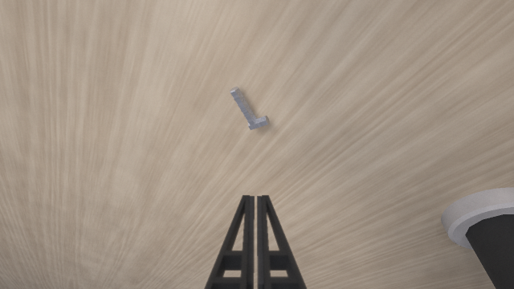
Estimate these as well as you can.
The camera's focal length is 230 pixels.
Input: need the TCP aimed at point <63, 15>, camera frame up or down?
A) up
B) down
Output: A
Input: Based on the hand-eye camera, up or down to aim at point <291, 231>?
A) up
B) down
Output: B
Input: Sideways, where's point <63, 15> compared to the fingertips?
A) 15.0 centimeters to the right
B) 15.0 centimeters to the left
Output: B
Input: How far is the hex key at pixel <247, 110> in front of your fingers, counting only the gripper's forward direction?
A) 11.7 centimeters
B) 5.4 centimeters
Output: A
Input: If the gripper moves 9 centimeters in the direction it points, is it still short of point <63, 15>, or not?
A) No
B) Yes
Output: B
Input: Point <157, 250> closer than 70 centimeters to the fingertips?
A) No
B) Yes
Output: B
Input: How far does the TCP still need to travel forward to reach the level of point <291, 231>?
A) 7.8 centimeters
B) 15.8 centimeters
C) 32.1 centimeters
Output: B
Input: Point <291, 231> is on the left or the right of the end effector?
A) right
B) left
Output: A
